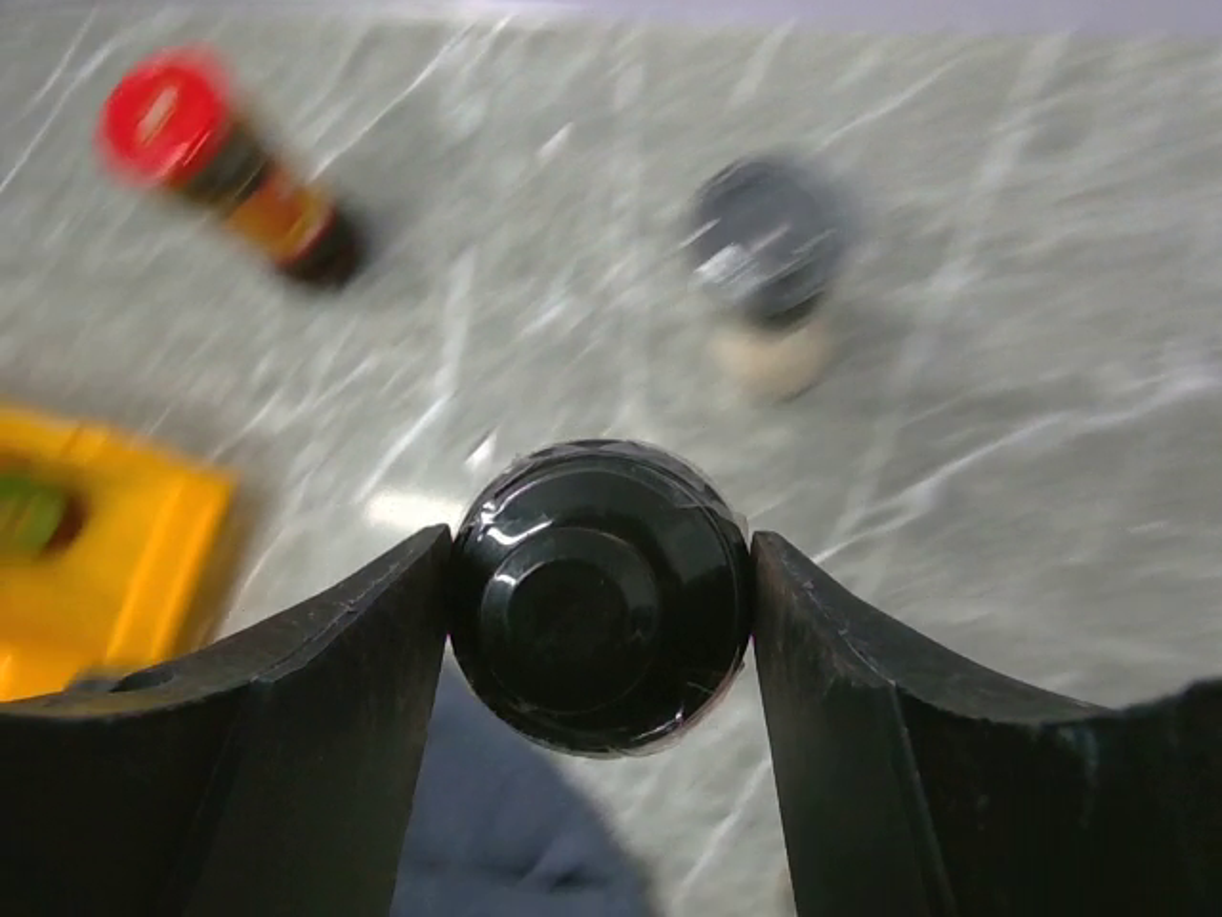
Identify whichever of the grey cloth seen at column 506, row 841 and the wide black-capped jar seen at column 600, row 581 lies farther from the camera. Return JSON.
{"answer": "grey cloth"}
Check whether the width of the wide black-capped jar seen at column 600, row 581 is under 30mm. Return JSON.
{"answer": false}
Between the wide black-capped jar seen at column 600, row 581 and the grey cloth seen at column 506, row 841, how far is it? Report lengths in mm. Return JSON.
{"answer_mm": 295}
